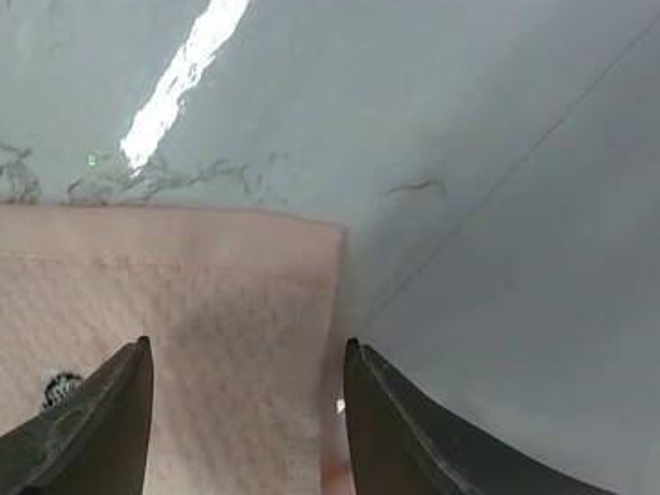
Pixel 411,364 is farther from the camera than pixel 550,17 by 2 cm.
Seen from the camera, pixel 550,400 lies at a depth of 15 cm.
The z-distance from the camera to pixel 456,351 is 15 cm.
